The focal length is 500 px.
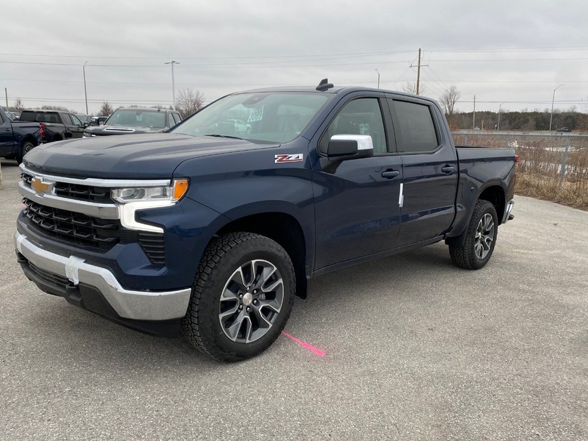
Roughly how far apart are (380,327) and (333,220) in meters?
0.99

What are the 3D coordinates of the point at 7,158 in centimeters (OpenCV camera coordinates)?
(-863, -188, 1511)

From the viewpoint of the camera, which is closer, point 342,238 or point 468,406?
point 468,406

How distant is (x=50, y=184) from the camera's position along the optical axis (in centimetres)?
318

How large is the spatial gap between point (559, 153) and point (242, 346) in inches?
557

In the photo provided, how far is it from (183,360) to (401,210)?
2.26m

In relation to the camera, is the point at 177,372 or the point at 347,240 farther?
the point at 347,240

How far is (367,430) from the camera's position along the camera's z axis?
266cm

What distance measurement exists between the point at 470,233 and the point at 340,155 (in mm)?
2507

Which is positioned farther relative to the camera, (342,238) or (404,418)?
(342,238)

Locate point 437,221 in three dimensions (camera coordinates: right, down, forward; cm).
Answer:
(142, 1, 496)

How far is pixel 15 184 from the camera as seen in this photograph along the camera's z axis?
1134 cm

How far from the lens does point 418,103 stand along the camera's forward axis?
16.5 feet

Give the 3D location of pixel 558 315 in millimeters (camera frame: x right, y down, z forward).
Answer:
(2354, 841, 4442)

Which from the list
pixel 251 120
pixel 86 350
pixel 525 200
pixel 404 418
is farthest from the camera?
pixel 525 200

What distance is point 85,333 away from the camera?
367cm

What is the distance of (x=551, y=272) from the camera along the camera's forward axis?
19.0 ft

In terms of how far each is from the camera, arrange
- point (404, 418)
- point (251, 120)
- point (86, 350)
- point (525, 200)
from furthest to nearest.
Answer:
point (525, 200) → point (251, 120) → point (86, 350) → point (404, 418)

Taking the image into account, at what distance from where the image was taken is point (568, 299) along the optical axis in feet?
16.0

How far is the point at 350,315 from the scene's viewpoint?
4262 mm

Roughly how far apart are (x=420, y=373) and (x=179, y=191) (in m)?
1.95

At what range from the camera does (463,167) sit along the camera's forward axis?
17.1 feet

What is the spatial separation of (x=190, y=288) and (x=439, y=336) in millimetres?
2042
